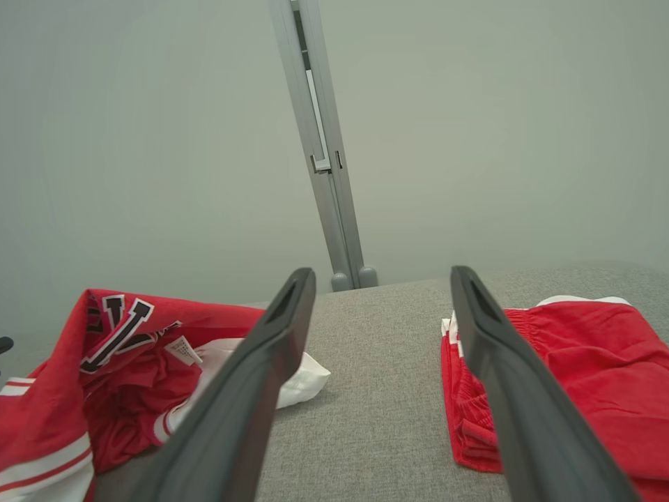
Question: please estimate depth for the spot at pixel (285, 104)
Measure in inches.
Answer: 23.0 inches

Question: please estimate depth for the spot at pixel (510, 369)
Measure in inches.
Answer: 2.7 inches

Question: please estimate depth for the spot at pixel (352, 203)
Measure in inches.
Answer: 25.6 inches

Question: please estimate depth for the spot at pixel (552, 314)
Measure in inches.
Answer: 9.8 inches

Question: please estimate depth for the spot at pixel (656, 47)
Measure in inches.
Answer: 19.6 inches

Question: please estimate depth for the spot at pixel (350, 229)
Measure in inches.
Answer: 26.6 inches

